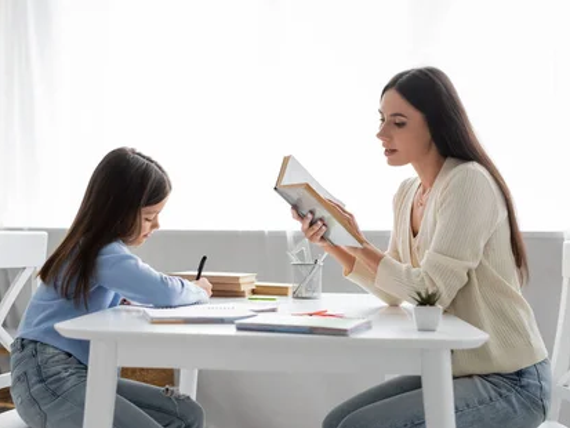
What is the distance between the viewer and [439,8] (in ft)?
9.03

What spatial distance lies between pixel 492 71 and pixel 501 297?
130 centimetres

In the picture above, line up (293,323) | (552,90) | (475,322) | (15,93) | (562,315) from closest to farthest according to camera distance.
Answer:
(293,323) < (475,322) < (562,315) < (552,90) < (15,93)

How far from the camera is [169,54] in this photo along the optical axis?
11.0 ft

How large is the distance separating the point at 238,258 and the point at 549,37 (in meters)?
1.36

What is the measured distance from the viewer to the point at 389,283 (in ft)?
5.18

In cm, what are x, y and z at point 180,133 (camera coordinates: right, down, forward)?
(-43, -33, 330)

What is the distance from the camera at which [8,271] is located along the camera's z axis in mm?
3785

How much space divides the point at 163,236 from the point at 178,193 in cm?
18

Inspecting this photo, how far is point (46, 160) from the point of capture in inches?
145

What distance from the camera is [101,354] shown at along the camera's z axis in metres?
1.25

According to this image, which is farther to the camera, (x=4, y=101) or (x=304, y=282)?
(x=4, y=101)

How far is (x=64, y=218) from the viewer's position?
364 cm

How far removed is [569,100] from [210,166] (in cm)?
137

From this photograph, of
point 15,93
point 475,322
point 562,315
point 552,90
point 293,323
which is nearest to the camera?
point 293,323

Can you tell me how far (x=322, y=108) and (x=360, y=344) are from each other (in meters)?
1.89

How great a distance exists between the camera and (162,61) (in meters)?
3.38

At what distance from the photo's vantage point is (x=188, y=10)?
10.9 ft

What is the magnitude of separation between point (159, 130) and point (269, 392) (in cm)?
117

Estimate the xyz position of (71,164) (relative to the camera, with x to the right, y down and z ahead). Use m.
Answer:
(-0.95, -0.22, 3.58)

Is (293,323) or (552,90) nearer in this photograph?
(293,323)

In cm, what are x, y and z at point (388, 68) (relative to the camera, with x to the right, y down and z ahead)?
(37, -51, 287)

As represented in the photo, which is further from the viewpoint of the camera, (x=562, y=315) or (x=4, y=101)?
(x=4, y=101)
